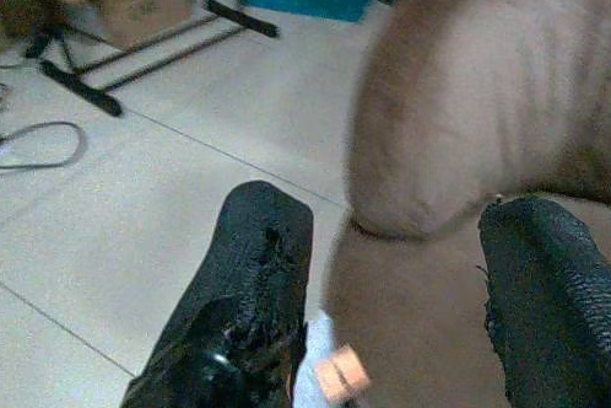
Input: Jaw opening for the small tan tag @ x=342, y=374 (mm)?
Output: 48 mm
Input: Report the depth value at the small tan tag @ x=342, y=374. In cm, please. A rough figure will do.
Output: 52 cm
